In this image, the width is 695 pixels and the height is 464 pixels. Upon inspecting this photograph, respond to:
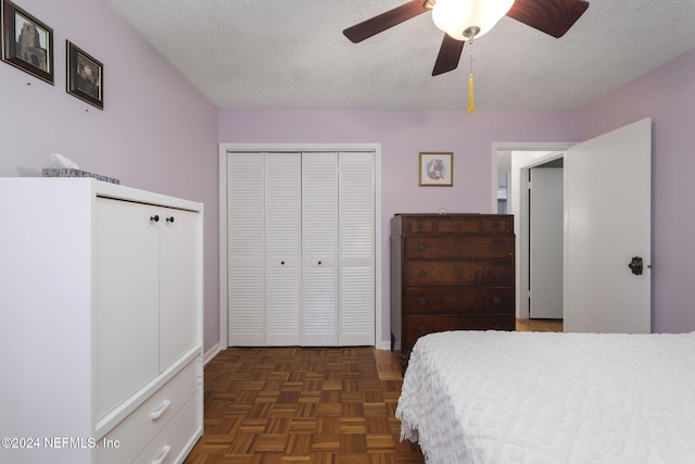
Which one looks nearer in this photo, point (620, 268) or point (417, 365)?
point (417, 365)

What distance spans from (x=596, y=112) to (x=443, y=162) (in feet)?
4.81

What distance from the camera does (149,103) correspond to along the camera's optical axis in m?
2.24

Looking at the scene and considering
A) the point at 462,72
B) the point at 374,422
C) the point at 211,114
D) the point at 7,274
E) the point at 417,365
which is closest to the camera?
the point at 7,274

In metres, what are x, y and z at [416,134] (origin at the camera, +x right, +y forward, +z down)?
(0.70, 3.41, -1.00)

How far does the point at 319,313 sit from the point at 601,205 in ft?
9.01

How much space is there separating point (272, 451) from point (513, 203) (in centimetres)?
434

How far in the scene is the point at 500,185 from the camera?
316 inches

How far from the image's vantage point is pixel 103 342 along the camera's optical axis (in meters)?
1.13

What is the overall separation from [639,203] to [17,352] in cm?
361

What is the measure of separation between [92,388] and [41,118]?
3.86 feet

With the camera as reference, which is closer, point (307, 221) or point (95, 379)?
point (95, 379)

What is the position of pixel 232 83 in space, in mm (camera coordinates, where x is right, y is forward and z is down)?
(-958, 2797, -1244)

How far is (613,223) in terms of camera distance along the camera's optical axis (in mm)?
2758

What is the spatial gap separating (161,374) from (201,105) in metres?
2.39

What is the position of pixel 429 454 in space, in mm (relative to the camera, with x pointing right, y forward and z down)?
(290, 1184, 788)

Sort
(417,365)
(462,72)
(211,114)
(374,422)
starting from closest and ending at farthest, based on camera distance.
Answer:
(417,365) → (374,422) → (462,72) → (211,114)

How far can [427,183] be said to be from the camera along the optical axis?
11.2 ft

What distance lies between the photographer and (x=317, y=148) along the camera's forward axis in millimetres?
3398

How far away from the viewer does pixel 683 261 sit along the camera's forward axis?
234cm

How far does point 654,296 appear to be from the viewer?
2561mm

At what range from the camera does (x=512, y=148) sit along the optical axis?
3436mm
